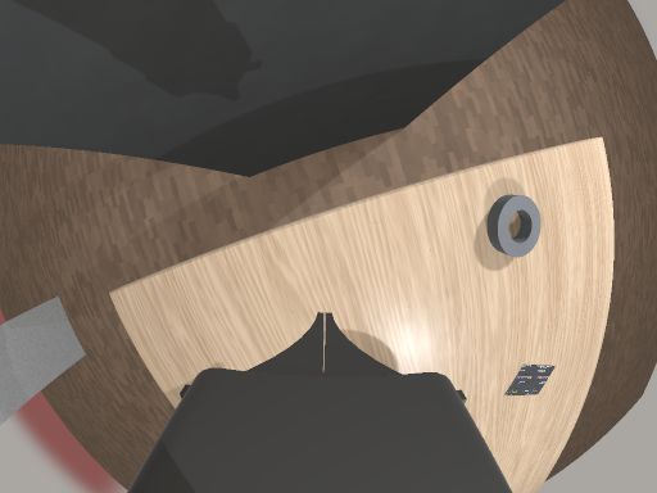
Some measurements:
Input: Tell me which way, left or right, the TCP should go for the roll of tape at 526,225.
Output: Right.
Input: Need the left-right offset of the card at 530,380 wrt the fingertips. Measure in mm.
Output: Right by 292 millimeters.
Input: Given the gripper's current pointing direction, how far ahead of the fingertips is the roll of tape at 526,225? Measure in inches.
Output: 3.5 inches.
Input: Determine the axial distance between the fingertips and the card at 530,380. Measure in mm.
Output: 91 millimeters.
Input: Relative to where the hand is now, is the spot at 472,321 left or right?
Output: Right.
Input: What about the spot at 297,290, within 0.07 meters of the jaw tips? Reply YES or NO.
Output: NO.
